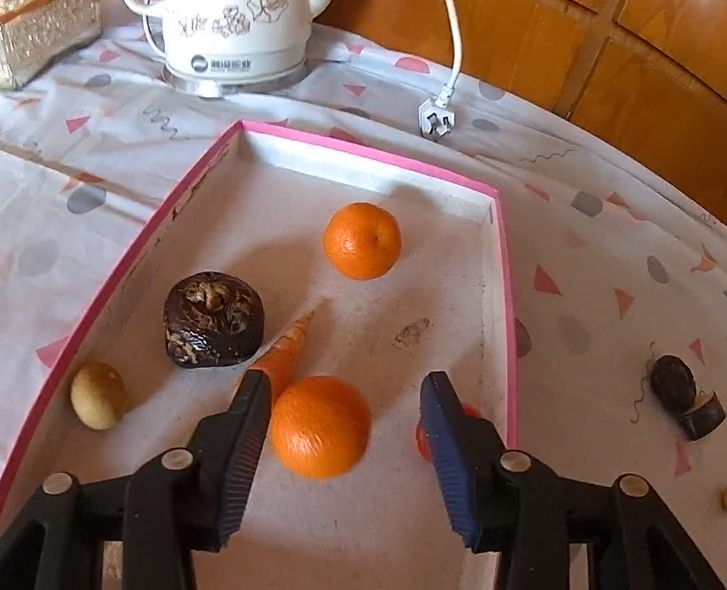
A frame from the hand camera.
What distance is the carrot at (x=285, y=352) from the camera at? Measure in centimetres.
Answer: Approx. 17.5 cm.
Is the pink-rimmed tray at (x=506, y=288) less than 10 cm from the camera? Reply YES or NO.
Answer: NO.
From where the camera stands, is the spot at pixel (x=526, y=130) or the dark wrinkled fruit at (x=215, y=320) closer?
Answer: The dark wrinkled fruit at (x=215, y=320).
